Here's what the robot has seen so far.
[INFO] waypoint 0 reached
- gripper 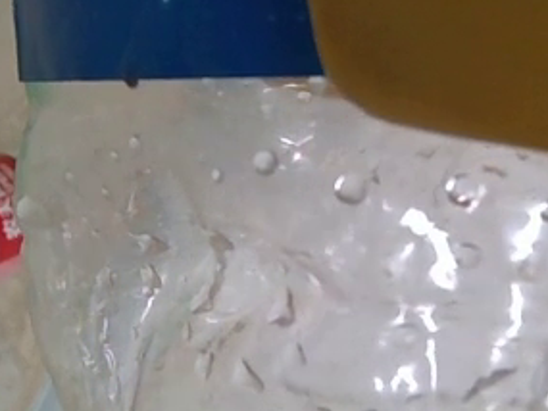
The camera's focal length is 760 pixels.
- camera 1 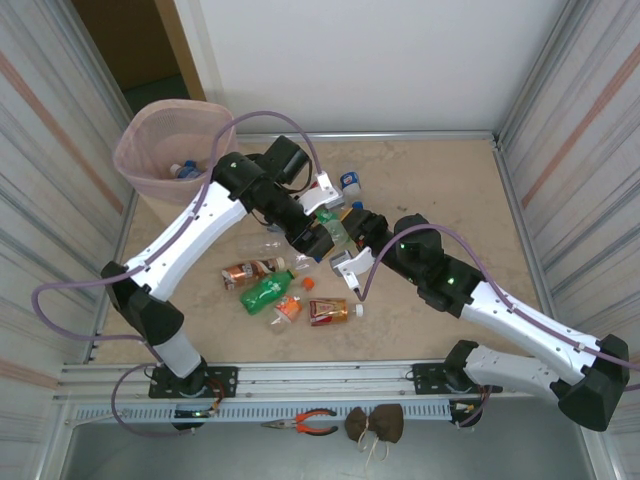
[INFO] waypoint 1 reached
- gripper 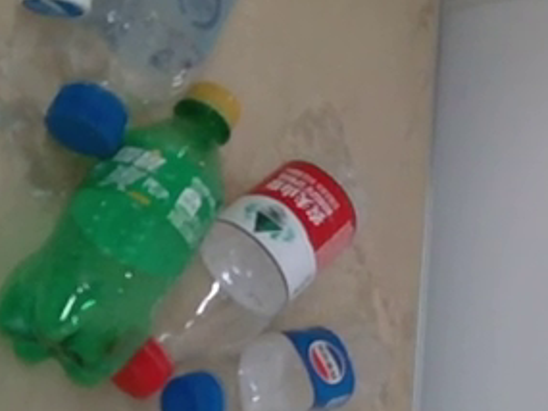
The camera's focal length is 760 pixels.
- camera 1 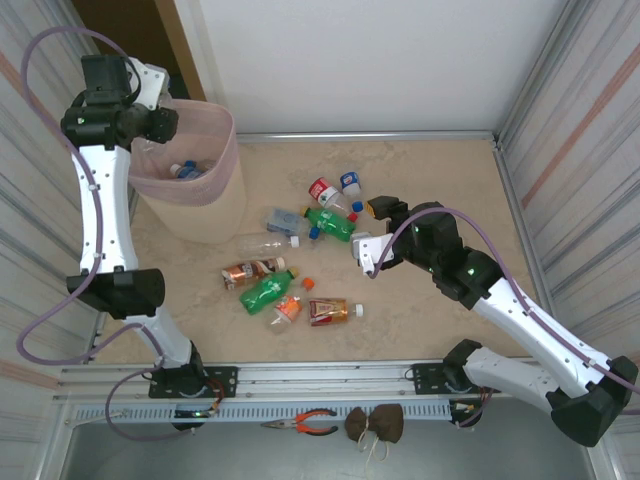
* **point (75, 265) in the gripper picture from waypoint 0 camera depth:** 2.5 in
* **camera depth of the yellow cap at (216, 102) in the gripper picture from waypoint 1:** 15.5 in
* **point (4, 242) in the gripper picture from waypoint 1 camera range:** 13.7 in
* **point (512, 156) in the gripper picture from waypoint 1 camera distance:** 28.3 in
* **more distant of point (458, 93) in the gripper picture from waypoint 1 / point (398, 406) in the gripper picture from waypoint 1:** point (458, 93) in the gripper picture from waypoint 1
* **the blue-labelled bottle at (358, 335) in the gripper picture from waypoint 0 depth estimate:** 2.1 in
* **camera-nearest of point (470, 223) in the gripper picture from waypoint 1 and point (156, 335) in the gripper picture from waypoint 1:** point (156, 335) in the gripper picture from waypoint 1
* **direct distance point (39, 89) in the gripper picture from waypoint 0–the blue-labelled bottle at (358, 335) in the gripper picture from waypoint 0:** 1.3 in
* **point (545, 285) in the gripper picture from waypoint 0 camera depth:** 2.0 in
